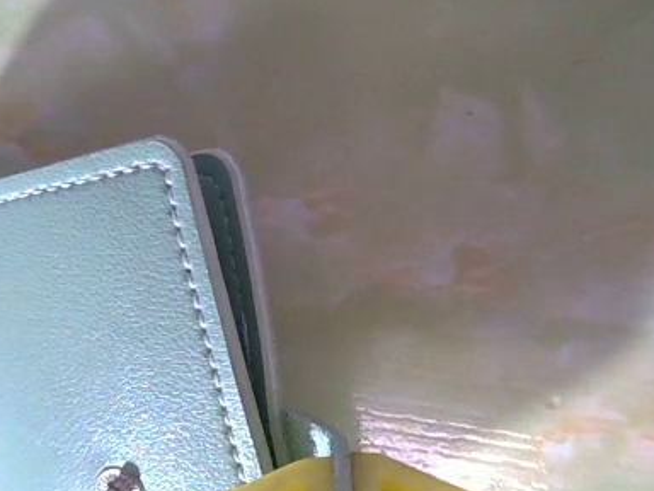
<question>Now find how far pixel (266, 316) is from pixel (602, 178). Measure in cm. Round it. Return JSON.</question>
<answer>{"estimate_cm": 7}</answer>
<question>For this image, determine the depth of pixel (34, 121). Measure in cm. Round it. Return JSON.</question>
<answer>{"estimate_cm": 13}</answer>
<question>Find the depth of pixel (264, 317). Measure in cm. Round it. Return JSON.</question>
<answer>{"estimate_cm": 13}</answer>
